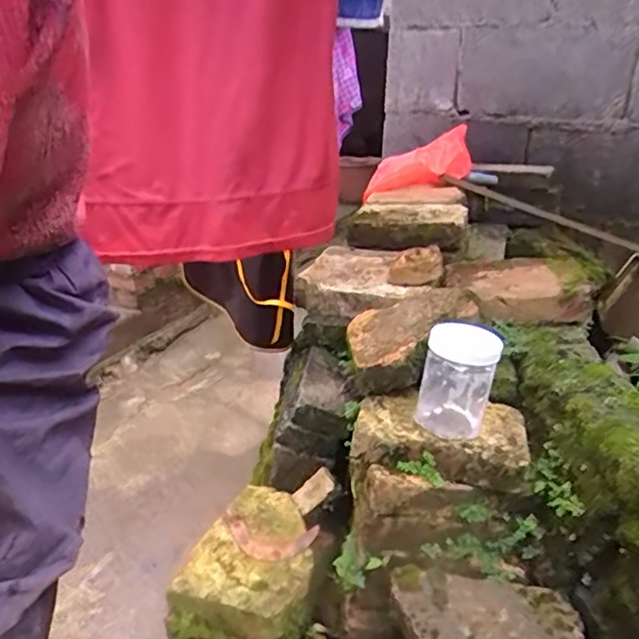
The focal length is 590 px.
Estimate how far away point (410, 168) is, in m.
1.44
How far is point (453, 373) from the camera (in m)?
0.70
